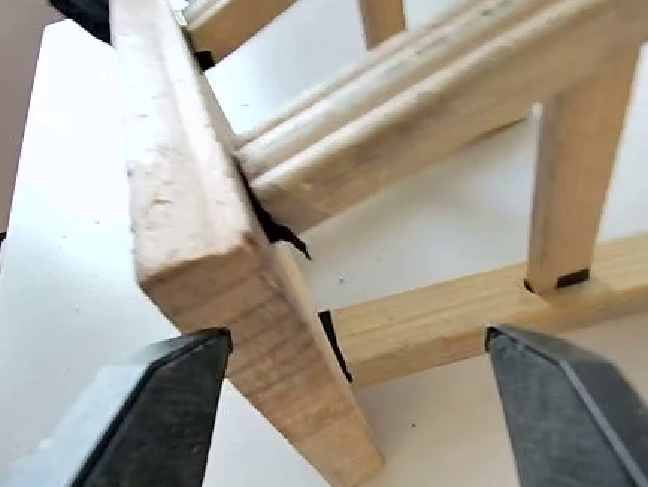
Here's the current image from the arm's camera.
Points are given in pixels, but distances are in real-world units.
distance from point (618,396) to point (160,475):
7.0 cm
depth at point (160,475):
6.9 cm
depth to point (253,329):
10.3 cm
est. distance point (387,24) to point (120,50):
15.6 cm
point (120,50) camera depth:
19.2 cm
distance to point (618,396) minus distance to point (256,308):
-4.0 cm
